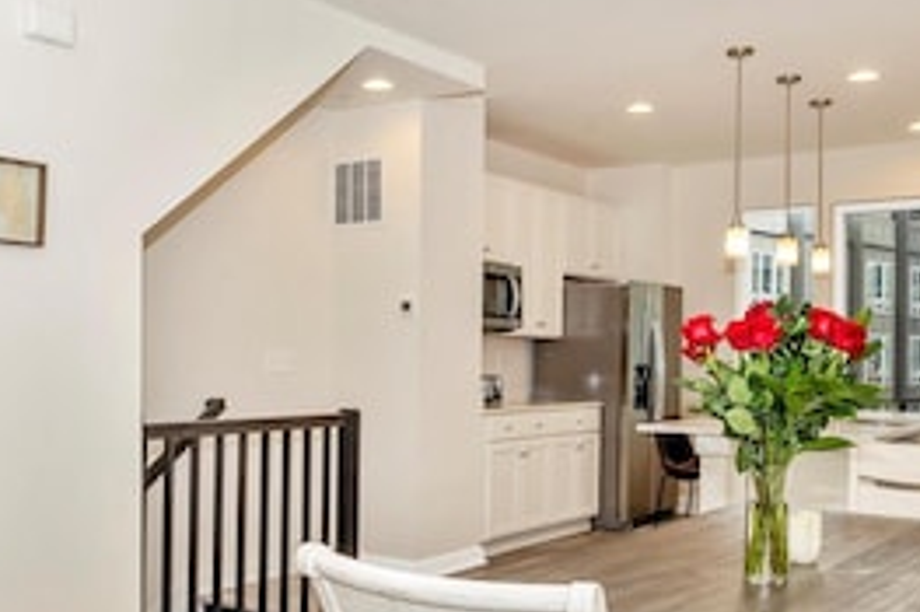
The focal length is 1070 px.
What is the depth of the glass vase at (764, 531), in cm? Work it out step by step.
Edge pixels: (767, 461), (766, 588)
Actual span: about 26.9 cm
Apparent span = sqrt((767 - 766)^2 + (588 - 461)^2) = 127 px
Depth = focal length * actual span / apparent span = 1070 * 26.9 / 127 = 226.6 cm
